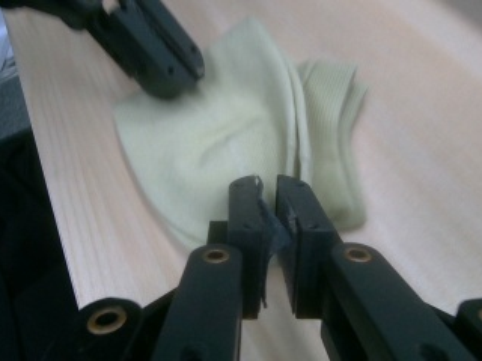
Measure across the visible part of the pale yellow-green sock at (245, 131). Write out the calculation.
Physical size ~ 10.5 cm
Opposite edges: (122, 147), (355, 118)
Size in the image = sqrt((355 - 122)**2 + (147 - 118)**2) = 235 px
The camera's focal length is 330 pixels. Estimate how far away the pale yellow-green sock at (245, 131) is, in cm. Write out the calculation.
Distance from the camera = focal length * physical size / size in the image = 330 * 10.5 / 235 = 14.7 cm
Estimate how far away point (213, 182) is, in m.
0.117
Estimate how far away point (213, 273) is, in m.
0.061
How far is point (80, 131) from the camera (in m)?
0.161
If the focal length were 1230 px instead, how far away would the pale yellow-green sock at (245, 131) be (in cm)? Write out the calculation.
Distance from the camera = focal length * physical size / size in the image = 1230 * 10.5 / 235 = 55.0 cm
